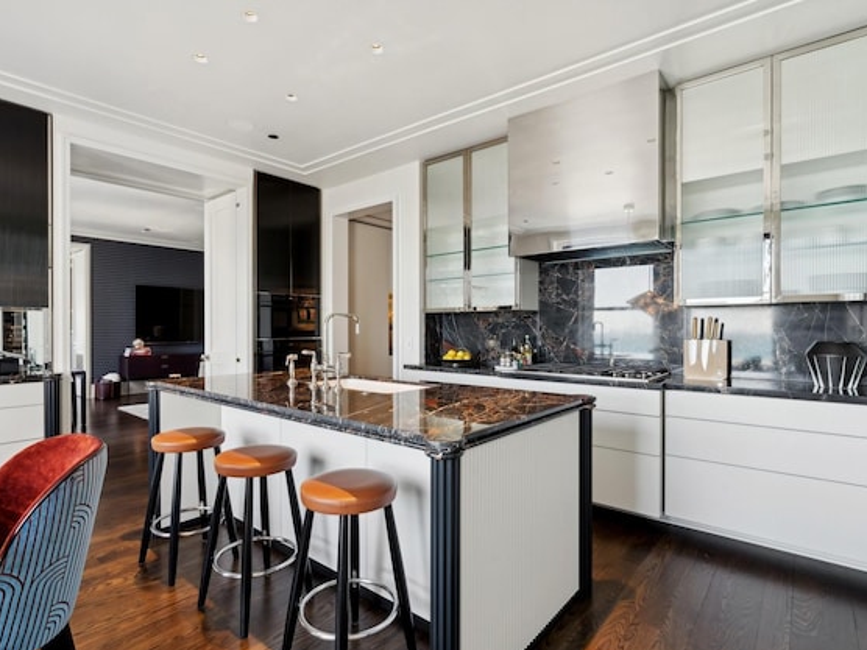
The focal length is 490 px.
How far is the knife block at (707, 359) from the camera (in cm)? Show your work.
Opposite edges: (682, 361), (731, 361)
Actual size: about 29.0 cm
Size in pixels = 731 - 682 = 49 px
Depth = focal length * actual size / size in pixels = 490 * 29.0 / 49 = 290.0 cm
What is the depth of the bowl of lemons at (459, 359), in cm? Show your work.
Opposite edges: (441, 357), (473, 358)
Actual size: about 27.9 cm
Size in pixels = sqrt((473 - 441)^2 + (358 - 357)^2) = 32 px
Depth = focal length * actual size / size in pixels = 490 * 27.9 / 32 = 427.2 cm
